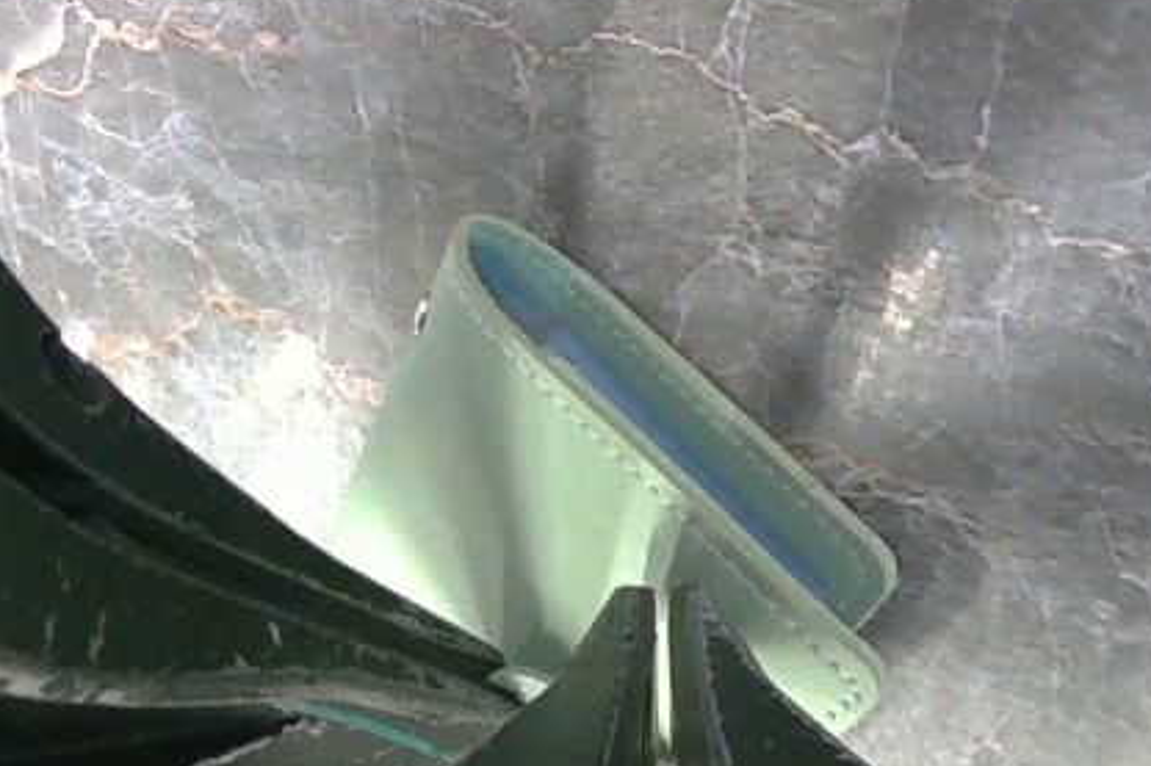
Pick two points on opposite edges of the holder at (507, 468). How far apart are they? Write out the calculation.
Actual size ≈ 7.9 cm
Edges: (397, 371), (881, 678)
Size in the image = sqrt((881 - 397)^2 + (678 - 371)^2) = 573 px
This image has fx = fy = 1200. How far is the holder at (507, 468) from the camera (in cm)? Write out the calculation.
Distance from the camera = focal length * actual size / size in the image = 1200 * 7.9 / 573 = 16.5 cm
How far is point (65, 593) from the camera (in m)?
0.103
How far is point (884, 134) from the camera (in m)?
0.129
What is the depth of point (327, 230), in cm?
18.8
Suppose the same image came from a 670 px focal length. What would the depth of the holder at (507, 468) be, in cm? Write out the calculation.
Distance from the camera = focal length * actual size / size in the image = 670 * 7.9 / 573 = 9.2 cm
